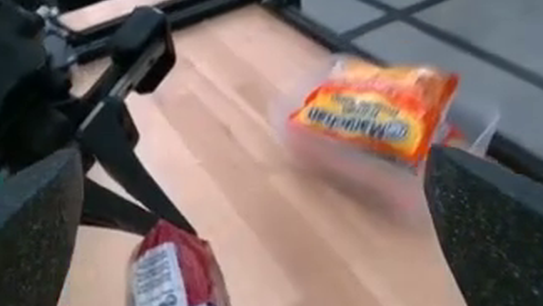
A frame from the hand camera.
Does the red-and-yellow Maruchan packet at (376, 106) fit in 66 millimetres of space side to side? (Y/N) N.
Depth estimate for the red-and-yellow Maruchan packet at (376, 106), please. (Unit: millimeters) The camera is 491 millimetres from the red-and-yellow Maruchan packet at (376, 106).
